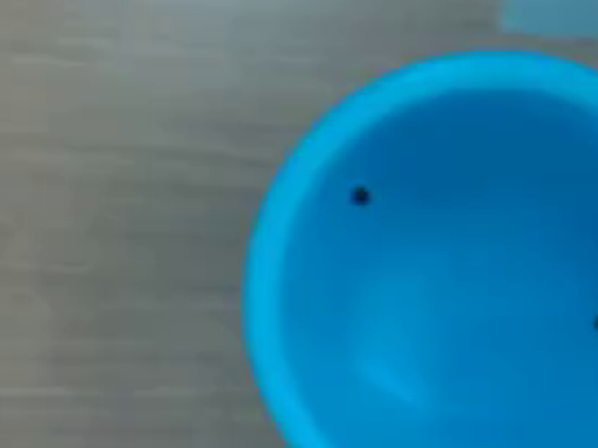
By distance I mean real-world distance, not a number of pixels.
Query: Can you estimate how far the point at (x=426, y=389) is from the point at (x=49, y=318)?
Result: 99 mm
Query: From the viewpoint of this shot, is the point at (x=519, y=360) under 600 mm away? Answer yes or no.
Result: yes
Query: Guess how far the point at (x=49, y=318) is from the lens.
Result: 351 mm
